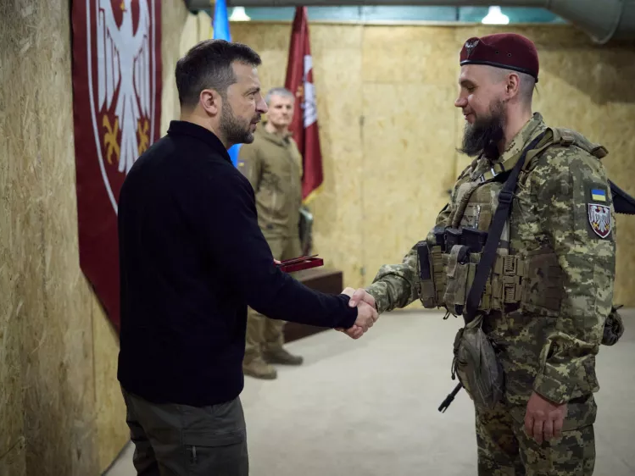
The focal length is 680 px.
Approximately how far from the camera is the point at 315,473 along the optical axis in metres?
3.07

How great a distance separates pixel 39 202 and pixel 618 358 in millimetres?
4004

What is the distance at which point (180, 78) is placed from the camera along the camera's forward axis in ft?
5.79

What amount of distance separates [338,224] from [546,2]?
257 cm

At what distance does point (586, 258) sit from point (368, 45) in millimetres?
4722

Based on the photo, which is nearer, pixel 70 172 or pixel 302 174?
pixel 70 172

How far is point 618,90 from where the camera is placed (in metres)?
6.13

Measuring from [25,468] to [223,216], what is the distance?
50.4 inches

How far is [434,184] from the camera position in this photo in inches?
246

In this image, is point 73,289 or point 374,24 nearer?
point 73,289

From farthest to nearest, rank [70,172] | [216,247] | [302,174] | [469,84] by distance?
[302,174] → [70,172] → [469,84] → [216,247]

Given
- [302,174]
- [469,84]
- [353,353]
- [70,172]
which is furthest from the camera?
[302,174]

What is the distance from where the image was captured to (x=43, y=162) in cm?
242

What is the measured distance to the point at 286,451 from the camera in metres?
3.32

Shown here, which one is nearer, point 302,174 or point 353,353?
point 353,353

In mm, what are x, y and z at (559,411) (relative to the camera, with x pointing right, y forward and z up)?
(622, 1709, -445)

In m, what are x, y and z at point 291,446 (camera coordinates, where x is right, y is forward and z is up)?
(-0.13, 3.37, -1.04)

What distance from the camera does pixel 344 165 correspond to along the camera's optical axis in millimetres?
6202

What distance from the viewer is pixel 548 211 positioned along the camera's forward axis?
5.77ft

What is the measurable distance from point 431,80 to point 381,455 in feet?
12.6

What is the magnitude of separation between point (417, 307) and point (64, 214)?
4.30 meters

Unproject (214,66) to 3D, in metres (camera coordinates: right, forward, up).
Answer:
(-0.26, 1.75, 0.44)

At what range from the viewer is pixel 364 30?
6.05 meters
